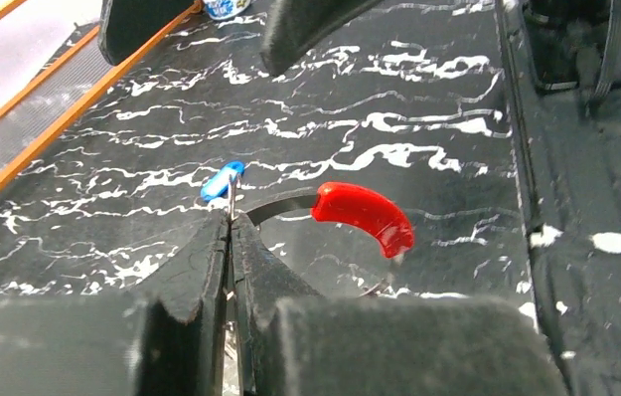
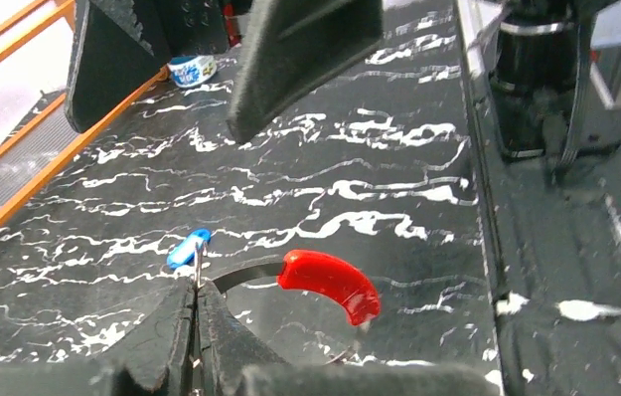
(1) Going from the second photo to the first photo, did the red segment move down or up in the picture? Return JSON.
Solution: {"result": "up"}
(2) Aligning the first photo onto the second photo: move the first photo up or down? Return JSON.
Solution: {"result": "down"}
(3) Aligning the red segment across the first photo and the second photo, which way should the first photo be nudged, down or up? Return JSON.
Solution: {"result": "down"}
